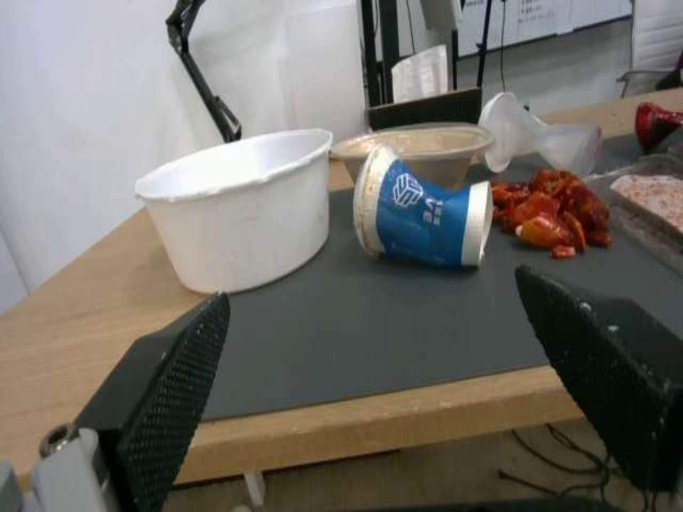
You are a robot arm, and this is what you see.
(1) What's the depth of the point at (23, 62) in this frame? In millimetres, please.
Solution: 764
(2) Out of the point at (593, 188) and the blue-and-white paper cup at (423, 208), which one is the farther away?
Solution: point at (593, 188)
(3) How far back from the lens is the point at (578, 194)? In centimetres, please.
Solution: 35
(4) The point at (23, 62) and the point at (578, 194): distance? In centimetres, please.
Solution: 107
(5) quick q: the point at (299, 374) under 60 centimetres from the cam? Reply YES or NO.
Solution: YES
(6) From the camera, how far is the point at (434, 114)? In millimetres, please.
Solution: 695
